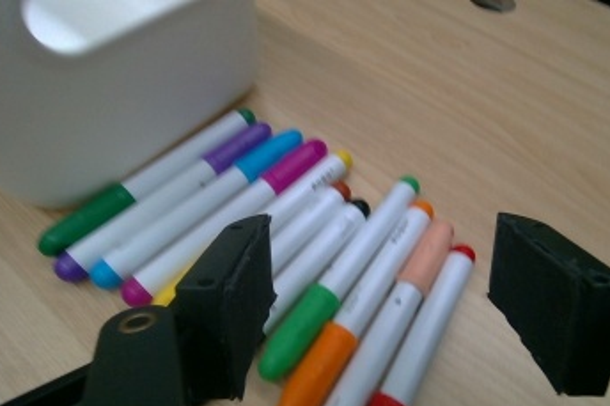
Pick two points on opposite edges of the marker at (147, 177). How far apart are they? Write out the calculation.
Physical size ≈ 13.2 cm
Edges: (39, 249), (249, 111)
Apparent size = sqrt((249 - 39)^2 + (249 - 111)^2) = 251 px
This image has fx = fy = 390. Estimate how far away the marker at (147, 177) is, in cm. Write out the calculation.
Depth = focal length * physical size / apparent size = 390 * 13.2 / 251 = 20.5 cm
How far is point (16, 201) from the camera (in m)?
0.207
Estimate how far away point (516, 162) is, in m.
0.261
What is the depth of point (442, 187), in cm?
24.3
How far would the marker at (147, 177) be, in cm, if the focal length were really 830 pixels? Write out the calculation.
Depth = focal length * physical size / apparent size = 830 * 13.2 / 251 = 43.6 cm
